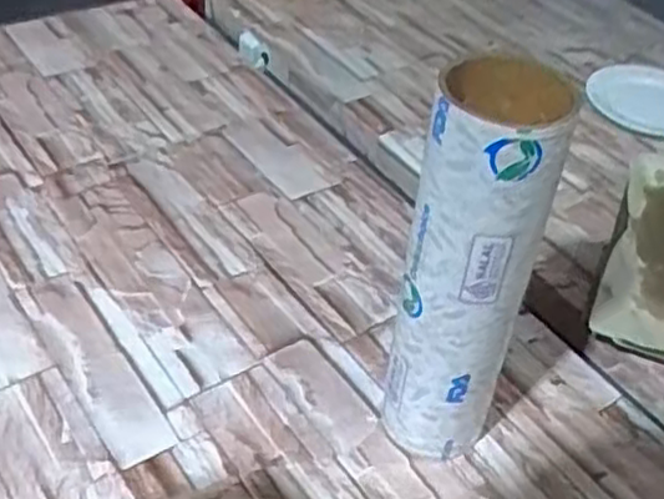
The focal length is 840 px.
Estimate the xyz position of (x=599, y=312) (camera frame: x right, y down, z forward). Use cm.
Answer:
(24.9, 5.9, 77.1)

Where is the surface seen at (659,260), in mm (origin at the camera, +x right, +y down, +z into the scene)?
(340, 11, 856)

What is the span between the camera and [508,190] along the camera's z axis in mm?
485

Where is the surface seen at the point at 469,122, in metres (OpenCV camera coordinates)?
(0.077, -0.071, 0.471)

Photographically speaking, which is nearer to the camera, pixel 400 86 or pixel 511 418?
pixel 511 418

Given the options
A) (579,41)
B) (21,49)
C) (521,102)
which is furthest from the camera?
(579,41)

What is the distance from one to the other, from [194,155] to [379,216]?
0.22 m

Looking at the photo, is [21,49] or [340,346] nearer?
[340,346]

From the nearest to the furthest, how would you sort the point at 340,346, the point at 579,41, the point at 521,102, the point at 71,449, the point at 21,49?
the point at 521,102 < the point at 71,449 < the point at 340,346 < the point at 21,49 < the point at 579,41

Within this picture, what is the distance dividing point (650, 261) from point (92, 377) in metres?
0.56

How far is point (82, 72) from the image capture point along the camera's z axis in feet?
3.39

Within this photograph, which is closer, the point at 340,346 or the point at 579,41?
the point at 340,346

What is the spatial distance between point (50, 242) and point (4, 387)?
0.570 ft

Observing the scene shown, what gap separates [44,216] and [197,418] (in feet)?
0.98

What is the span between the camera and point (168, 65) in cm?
108.4

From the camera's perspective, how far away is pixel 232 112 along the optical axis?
3.307 feet

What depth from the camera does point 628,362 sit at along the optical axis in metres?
0.78

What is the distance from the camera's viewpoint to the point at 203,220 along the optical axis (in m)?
0.88

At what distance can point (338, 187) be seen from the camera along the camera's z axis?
91.1cm

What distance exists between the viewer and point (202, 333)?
75.5 cm

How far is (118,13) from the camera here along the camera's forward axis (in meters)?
1.17

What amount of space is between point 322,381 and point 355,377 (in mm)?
30

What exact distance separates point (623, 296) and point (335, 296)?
27.8cm
